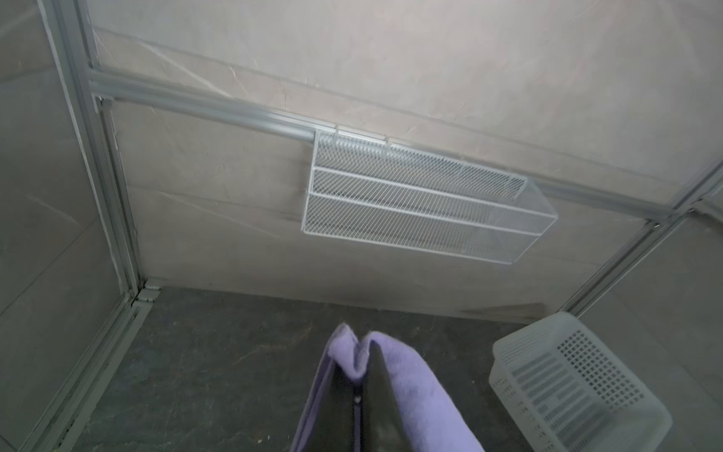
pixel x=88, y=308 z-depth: 54.1cm
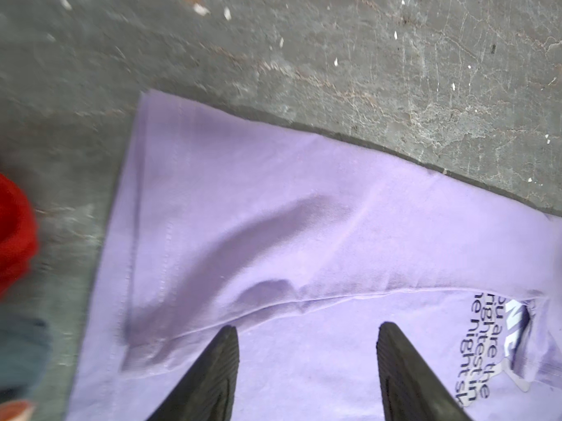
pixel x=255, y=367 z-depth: 18.7cm
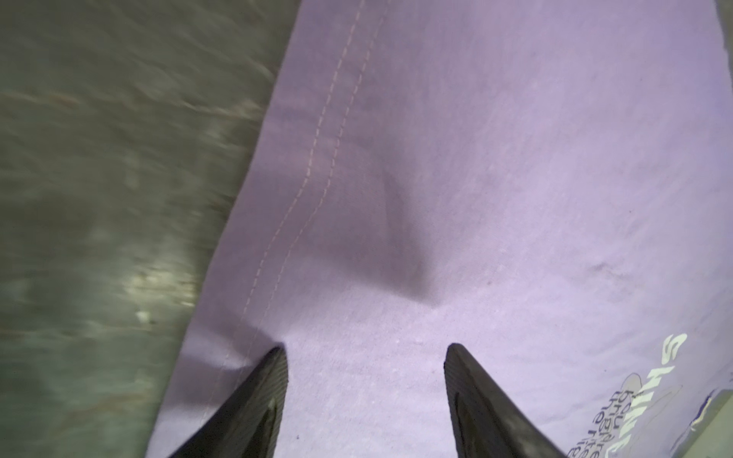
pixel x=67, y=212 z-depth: 6.4cm
